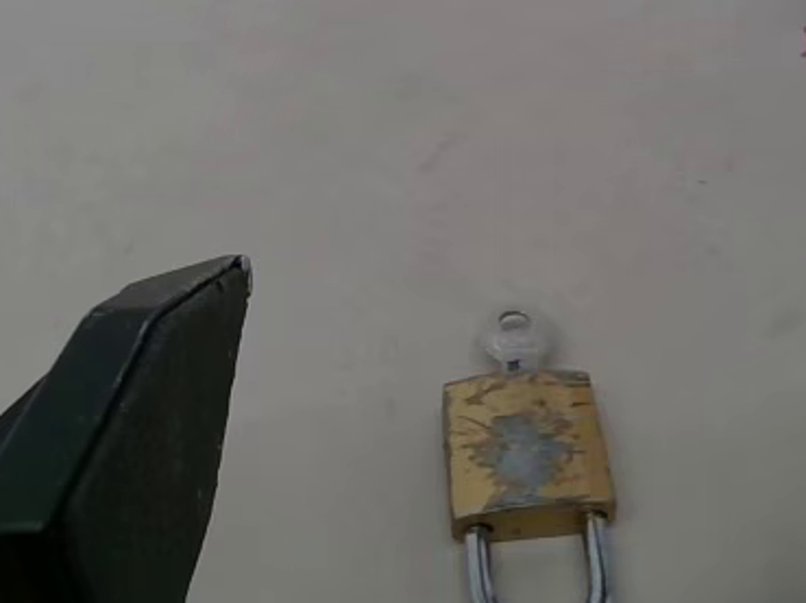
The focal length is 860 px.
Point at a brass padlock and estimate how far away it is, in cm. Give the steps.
Position in the image: (523, 438)
Edges: (448, 490), (611, 477)
Apparent span = √((611 - 448)² + (490 - 477)²) = 164 px
Real span ≈ 2.3 cm
Distance = focal length · real span / apparent span = 860 · 2.3 / 164 = 12.1 cm
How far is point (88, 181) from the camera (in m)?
0.17
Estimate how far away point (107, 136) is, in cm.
18.6
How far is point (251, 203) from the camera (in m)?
0.17
